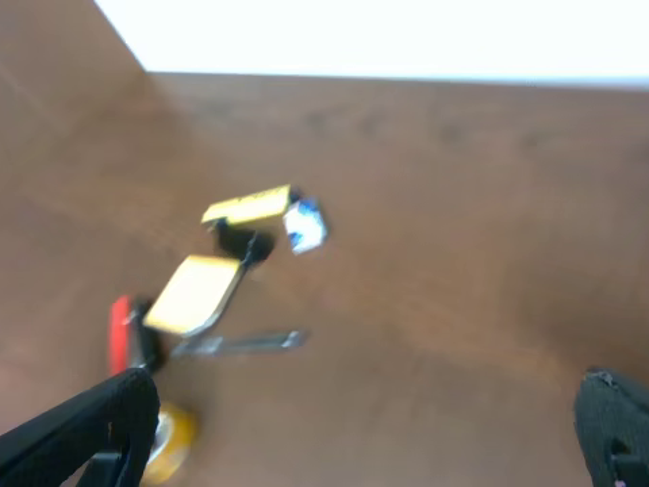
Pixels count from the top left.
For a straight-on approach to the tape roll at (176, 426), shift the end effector 0.155 m left and 0.223 m down.
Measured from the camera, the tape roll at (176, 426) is 0.367 m away.
